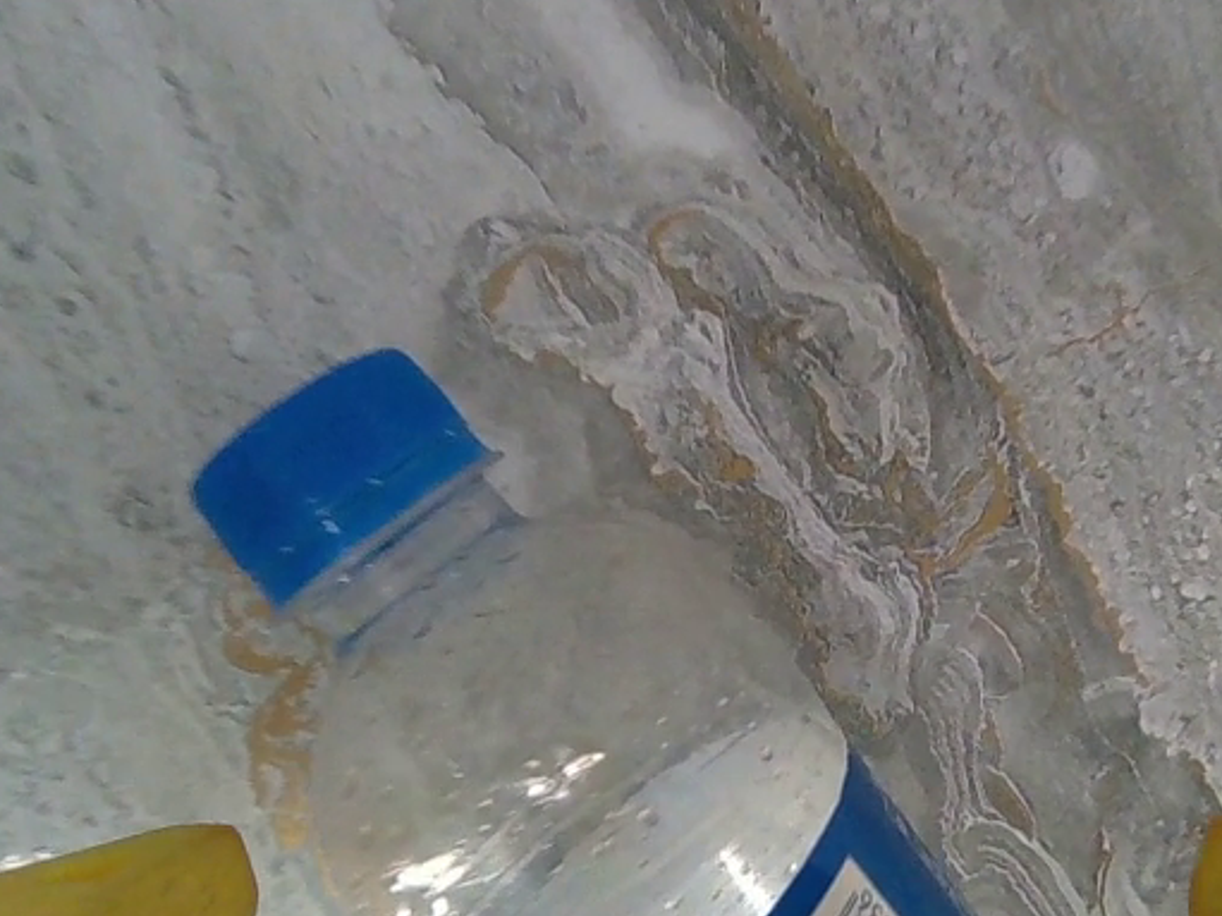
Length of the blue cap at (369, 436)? 1.1 inches
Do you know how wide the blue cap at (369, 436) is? 0.7 inches
